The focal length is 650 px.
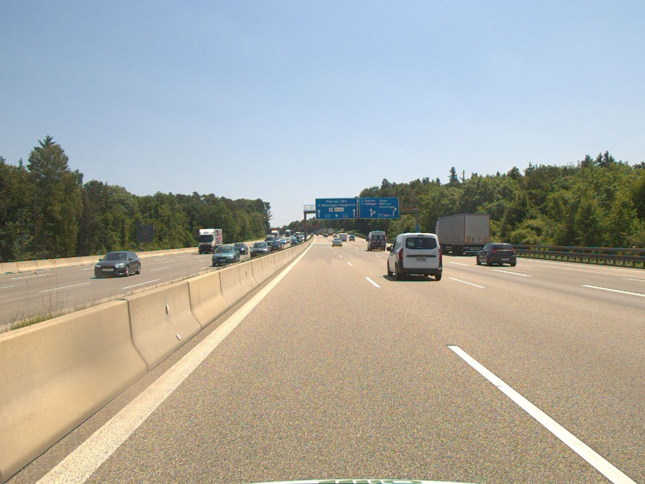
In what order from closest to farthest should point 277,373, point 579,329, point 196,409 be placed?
point 196,409 → point 277,373 → point 579,329

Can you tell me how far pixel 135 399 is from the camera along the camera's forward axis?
251 inches

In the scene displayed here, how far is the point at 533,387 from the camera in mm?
6839

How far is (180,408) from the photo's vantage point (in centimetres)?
603

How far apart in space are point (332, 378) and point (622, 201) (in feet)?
172

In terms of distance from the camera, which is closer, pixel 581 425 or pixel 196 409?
pixel 581 425

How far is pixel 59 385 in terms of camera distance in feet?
17.6

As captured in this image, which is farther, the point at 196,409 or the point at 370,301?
the point at 370,301

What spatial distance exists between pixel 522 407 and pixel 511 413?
168 millimetres

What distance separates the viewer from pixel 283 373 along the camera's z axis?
7550 mm

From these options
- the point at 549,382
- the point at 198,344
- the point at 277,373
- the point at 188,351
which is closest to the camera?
the point at 549,382

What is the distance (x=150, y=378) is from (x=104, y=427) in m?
1.96

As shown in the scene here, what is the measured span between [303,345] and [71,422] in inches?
190

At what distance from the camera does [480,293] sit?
1887 centimetres

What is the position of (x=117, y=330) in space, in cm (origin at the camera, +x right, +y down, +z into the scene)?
(-219, 91, 702)

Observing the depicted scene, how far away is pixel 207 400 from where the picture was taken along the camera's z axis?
629 centimetres

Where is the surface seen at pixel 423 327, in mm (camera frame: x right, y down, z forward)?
(1818, 1456, 11622)

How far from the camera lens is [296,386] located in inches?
275

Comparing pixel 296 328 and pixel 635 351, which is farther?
pixel 296 328

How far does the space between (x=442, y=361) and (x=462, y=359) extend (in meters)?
0.33

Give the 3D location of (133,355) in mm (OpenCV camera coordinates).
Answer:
(-2099, 1204, 7289)

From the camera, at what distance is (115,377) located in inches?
256

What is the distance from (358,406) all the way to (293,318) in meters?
7.02
